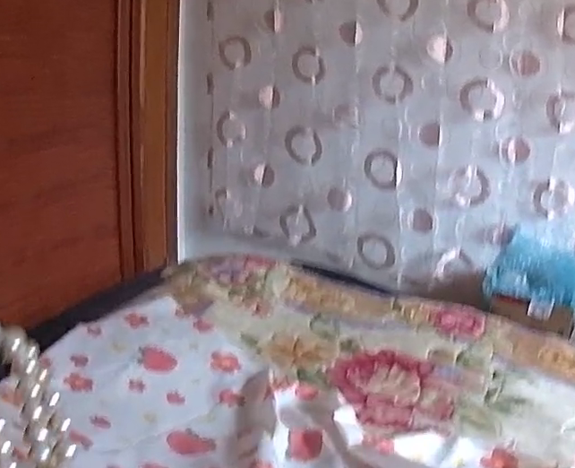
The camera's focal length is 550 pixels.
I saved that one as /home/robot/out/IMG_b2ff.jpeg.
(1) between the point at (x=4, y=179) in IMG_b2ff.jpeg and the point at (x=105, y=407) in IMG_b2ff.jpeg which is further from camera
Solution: the point at (x=4, y=179) in IMG_b2ff.jpeg
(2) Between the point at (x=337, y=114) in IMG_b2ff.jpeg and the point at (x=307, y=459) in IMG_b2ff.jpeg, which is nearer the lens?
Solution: the point at (x=307, y=459) in IMG_b2ff.jpeg
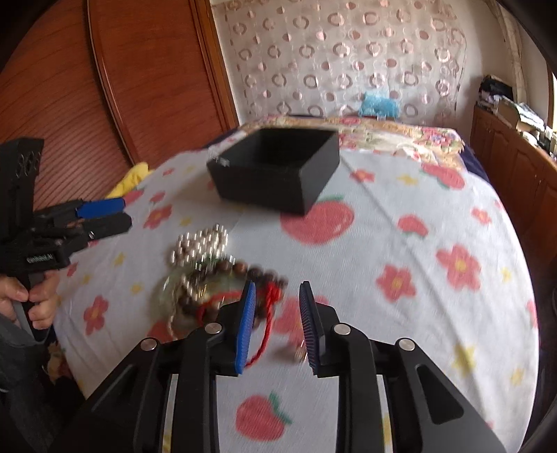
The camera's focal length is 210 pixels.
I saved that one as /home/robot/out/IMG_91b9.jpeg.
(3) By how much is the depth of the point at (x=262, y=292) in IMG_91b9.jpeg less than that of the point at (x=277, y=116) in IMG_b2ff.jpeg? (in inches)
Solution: 78.3 inches
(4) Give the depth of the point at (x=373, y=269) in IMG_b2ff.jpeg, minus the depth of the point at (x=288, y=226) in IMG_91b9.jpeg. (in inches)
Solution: 75.1 inches
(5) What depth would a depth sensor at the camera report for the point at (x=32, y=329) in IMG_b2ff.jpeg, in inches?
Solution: ~42.0 inches
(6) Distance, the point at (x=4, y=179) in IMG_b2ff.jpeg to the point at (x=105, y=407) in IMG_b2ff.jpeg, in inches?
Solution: ~19.8 inches
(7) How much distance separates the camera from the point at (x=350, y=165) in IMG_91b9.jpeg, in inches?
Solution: ~11.4 inches
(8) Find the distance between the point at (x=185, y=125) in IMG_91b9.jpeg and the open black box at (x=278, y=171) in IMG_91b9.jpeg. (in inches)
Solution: ~43.1 inches
